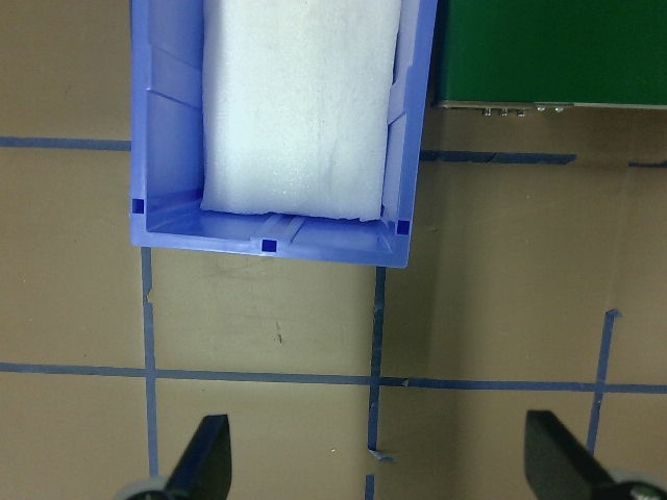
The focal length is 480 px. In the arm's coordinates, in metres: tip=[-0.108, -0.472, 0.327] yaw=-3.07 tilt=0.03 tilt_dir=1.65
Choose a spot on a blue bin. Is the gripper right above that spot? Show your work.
Blue bin: pixel (168, 216)
Going straight down, the gripper lands at: (350, 261)
Error right in the picture ≈ -0.146 m
Error up in the picture ≈ 0.058 m
Picture right, in the arm's axes = (cos(yaw), sin(yaw)) = (cos(-3.07), sin(-3.07)) = (-0.997, -0.072)
Picture up, in the arm's axes = (-sin(yaw), cos(yaw)) = (0.072, -0.997)
Move = error right × picture right + error up × picture up = -0.146 × (-0.997, -0.072) + 0.058 × (0.072, -0.997) = (0.150, -0.047) m
Target = tip + move = (-0.108, -0.472) + (0.150, -0.047) = (0.042, -0.519) m
Length of the move = √(0.150² + (-0.047)²) = 0.157 m
Lined up (within 0.02 m)? 0.157 ≥ 0.02, so no
